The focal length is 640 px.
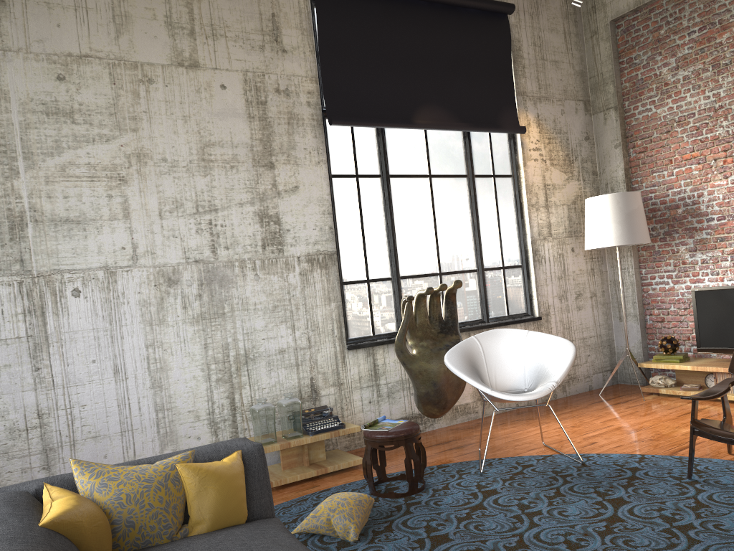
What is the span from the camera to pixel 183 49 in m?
5.34

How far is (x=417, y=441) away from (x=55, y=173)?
3.37m

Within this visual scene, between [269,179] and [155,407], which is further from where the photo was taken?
[269,179]

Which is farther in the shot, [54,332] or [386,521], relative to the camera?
[54,332]

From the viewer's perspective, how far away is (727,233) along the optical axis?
21.9ft

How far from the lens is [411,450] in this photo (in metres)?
4.50

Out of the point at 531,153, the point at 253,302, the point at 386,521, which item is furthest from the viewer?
the point at 531,153

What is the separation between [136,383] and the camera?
5.03 metres

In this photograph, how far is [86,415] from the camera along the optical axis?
4.84m

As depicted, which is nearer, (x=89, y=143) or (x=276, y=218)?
(x=89, y=143)

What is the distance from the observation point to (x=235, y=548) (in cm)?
233

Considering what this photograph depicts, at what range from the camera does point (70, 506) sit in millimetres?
2294

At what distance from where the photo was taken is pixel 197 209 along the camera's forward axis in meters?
5.34

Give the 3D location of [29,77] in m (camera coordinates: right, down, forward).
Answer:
(-2.52, -1.63, 4.75)

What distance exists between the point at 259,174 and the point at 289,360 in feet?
5.49

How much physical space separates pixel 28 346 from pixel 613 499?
4.20m

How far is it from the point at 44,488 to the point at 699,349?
636 centimetres

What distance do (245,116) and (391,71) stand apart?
167 cm

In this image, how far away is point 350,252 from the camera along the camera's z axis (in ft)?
20.3

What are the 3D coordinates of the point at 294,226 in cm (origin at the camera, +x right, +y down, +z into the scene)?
(-66, -63, 578)

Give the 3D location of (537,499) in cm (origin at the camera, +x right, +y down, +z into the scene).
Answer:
(111, 133, 416)

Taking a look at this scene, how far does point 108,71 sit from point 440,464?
4.12 m

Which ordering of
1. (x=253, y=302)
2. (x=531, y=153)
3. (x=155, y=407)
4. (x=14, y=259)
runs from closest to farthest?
(x=14, y=259) < (x=155, y=407) < (x=253, y=302) < (x=531, y=153)
